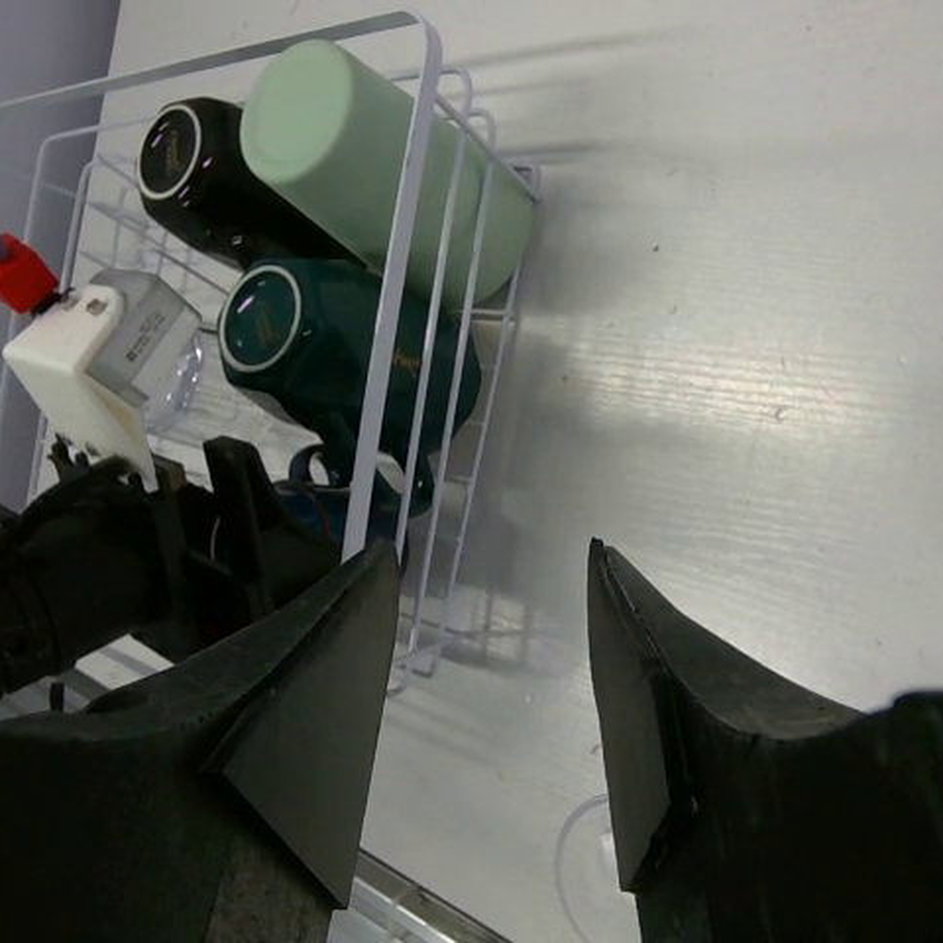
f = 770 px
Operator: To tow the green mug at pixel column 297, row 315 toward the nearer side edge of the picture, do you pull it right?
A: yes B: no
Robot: B: no
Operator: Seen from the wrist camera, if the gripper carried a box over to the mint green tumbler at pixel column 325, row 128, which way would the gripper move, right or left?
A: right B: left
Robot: B: left
